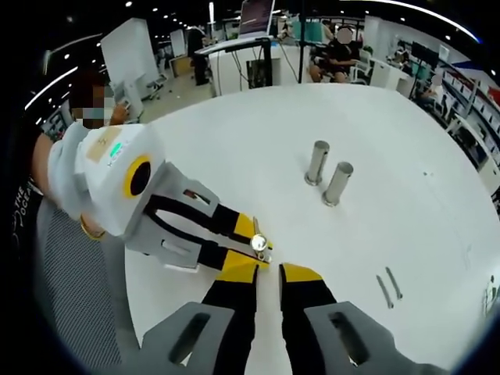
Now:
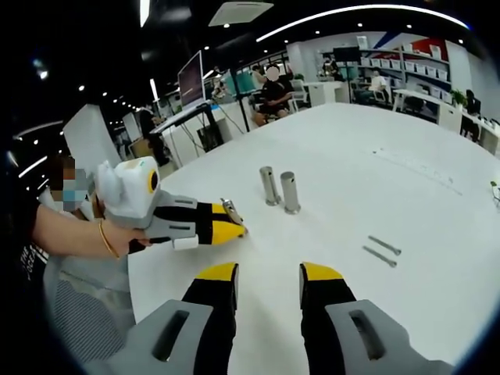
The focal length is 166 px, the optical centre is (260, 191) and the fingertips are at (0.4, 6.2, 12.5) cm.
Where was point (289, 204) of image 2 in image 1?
[330, 194]
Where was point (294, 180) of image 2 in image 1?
[349, 177]
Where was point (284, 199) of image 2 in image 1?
[327, 186]
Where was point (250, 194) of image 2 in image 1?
[290, 160]
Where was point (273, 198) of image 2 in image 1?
[315, 177]
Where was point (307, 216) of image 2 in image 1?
[341, 215]
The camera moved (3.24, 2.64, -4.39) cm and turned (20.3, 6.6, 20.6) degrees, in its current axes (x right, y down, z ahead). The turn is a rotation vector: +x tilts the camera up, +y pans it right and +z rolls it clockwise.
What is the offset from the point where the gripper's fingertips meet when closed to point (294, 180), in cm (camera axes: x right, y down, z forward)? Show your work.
Same point in image 1: (349, 177)
Lens distortion: too large to triangulate
Estimated depth ≈ 21.6 cm
Right of the camera ≈ 4.5 cm
Down from the camera ≈ -1.3 cm
From the fingertips = (right, down, depth) - fingertips = (4.5, -1.3, 21.6) - (0.4, 6.2, 12.5) = (4.1, -7.5, 9.1) cm
If I closed now, would that point be between the fingertips? no
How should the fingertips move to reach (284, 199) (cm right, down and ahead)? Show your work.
Same point in image 1: (327, 186)
Lens distortion: too large to triangulate
Estimated depth ≈ 24.4 cm
Right of the camera = (x - centre x) · depth / focal length = (284 - 260) · 24.4 / 166 = 3.5 cm
Down from the camera = (y - centre y) · depth / focal length = (199 - 191) · 24.4 / 166 = 1.2 cm
From the fingertips = (right, down, depth) - fingertips = (3.5, 1.2, 24.4) - (0.4, 6.2, 12.5) = (3.1, -5.0, 11.9) cm
If I closed now, would that point be between the fingertips? no
